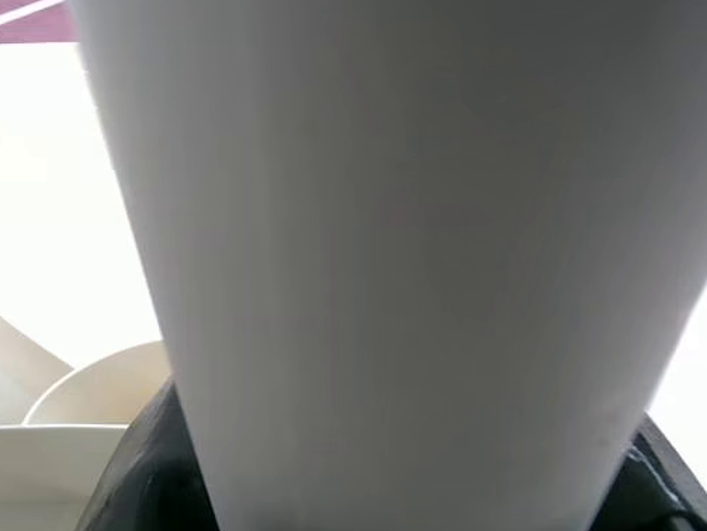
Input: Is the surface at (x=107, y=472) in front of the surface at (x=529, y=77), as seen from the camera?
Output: No.
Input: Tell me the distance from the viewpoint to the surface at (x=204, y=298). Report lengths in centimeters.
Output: 5.6
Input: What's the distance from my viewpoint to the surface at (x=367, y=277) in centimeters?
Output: 5.1
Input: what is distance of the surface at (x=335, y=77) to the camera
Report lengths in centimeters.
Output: 4.4
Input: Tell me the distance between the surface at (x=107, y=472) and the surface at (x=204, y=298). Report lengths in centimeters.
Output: 3.0
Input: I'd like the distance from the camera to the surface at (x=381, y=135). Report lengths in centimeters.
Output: 4.5
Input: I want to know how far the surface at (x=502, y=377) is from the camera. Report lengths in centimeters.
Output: 5.6
